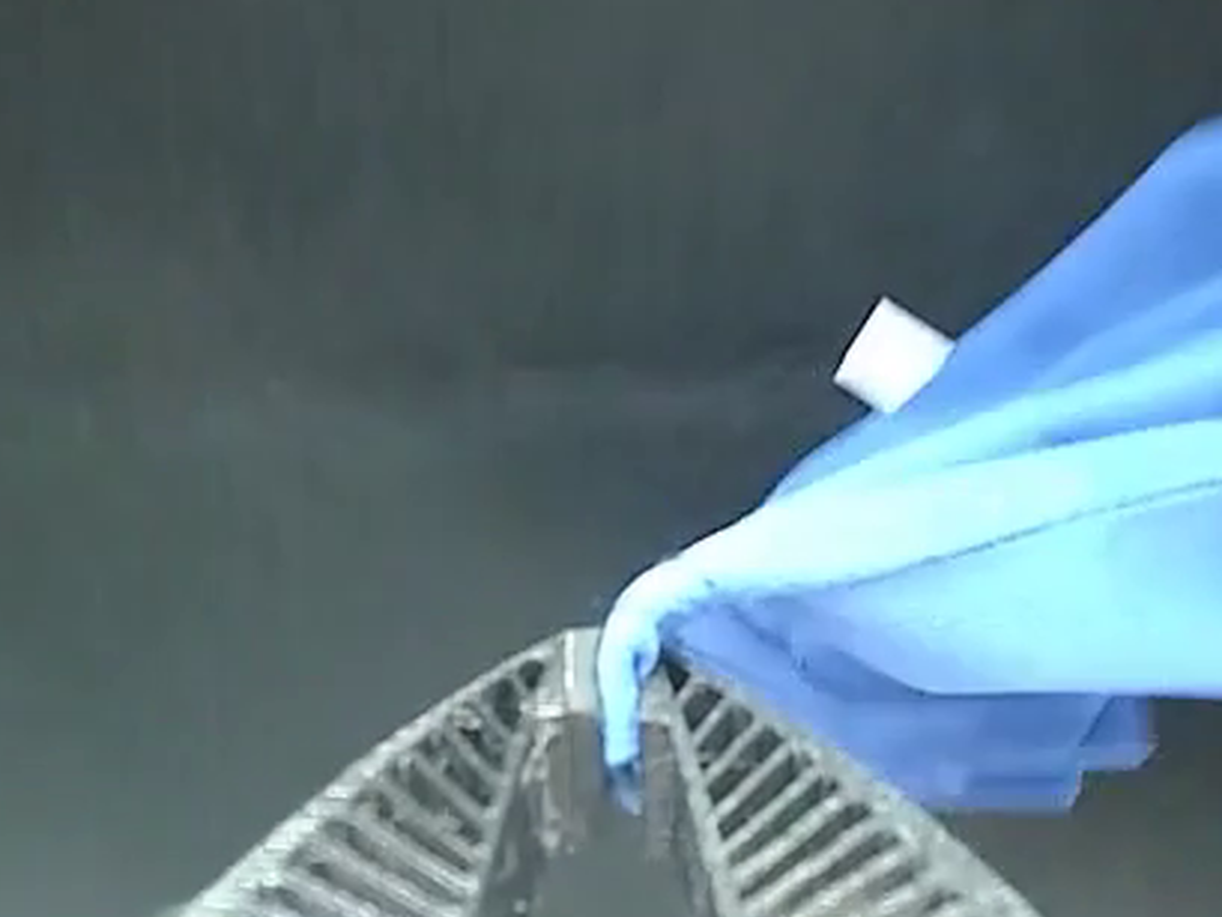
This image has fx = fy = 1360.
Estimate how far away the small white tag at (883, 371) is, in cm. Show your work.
True size ≈ 2.1 cm
Edge pixels: (864, 400), (919, 318)
Apparent size = √((919 - 864)² + (400 - 318)²) = 99 px
Depth = focal length × true size / apparent size = 1360 × 2.1 / 99 = 28.8 cm
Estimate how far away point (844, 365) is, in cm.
29.6
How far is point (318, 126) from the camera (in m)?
0.320
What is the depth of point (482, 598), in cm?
31.0
